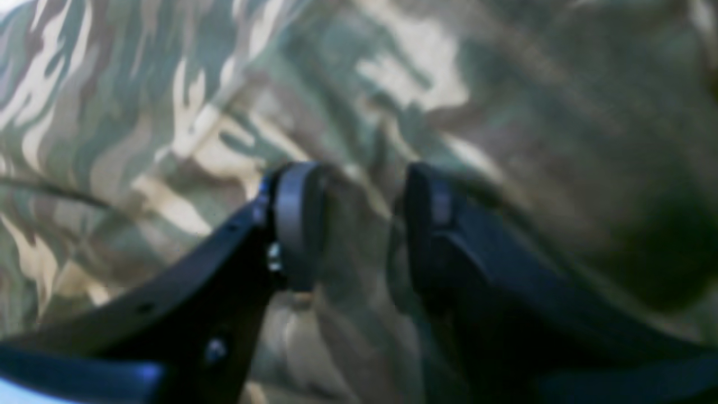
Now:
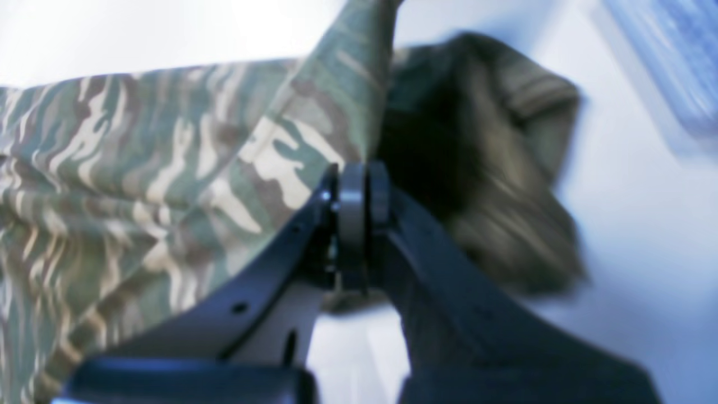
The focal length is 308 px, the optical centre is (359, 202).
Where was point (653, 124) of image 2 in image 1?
out of view
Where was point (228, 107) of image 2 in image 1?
[265, 48]
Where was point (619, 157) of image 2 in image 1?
out of view
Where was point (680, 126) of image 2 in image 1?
out of view
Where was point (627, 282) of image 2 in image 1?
out of view
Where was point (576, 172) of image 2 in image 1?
out of view
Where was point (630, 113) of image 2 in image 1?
out of view
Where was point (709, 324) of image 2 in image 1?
out of view
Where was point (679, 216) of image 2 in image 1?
out of view
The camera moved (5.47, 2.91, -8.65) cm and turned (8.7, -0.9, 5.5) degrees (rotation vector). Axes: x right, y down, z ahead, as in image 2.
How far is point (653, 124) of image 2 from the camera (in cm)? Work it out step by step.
Same point in image 1: out of view, so can't triangulate
Estimated depth: about 17.3 cm
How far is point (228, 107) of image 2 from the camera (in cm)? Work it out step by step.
Same point in image 1: (265, 48)
Lens distortion: small
Corrected for the turn = (265, 48) rotated by (-8.7, 0.9, -5.5) degrees = (264, 112)
Parallax in x = 264 - 228 = 36 px
Pixels from centre = 264 - 359 = -95 px
Depth = (focal length * move right - pixels from centre * move ahead) / parallax = (308 * 5.47 - (-95) * (-8.65)) / 36 = (1684.76 - 821.75) / 36 = 863.01 / 36 = 24.0 cm
